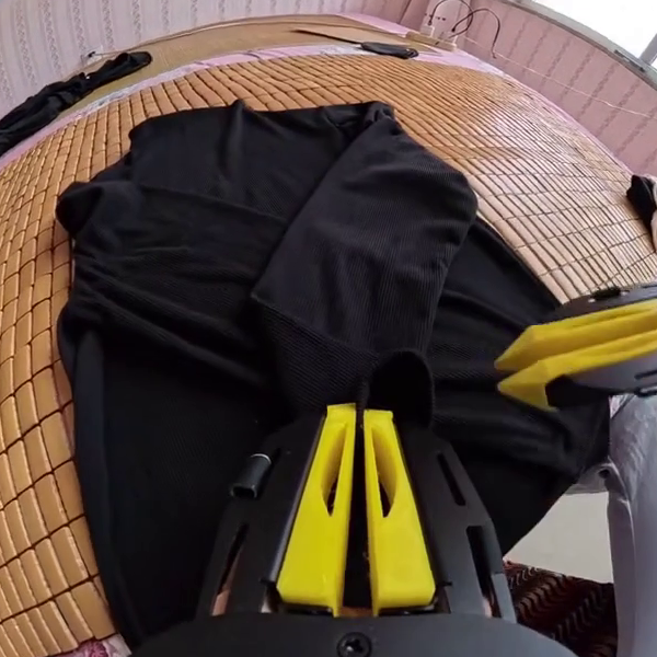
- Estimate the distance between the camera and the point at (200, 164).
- 315 mm
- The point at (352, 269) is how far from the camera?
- 237 mm
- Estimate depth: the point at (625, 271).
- 318 mm
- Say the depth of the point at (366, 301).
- 223 mm
